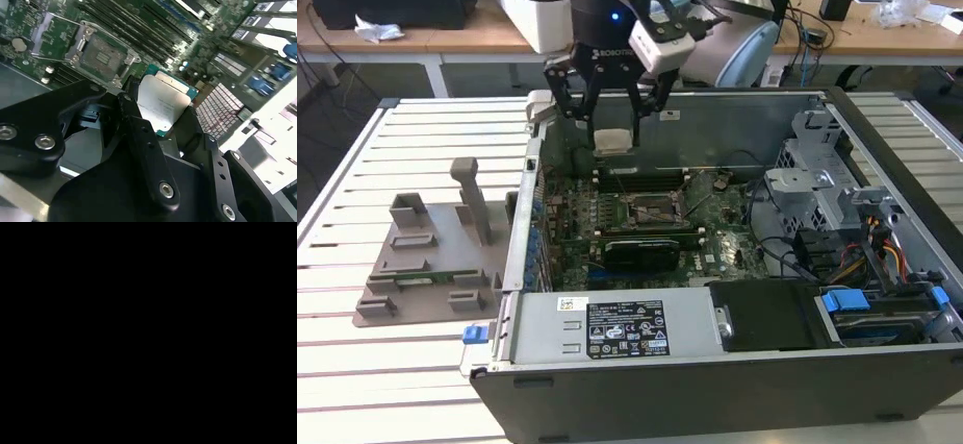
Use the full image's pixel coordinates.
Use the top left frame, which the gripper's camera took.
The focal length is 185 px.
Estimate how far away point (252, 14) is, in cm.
26.0
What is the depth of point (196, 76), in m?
0.307
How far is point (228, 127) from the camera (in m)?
0.197
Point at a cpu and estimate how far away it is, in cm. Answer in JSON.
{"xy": [162, 104], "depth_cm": 14.9}
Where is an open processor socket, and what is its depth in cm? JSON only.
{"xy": [100, 55], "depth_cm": 28.6}
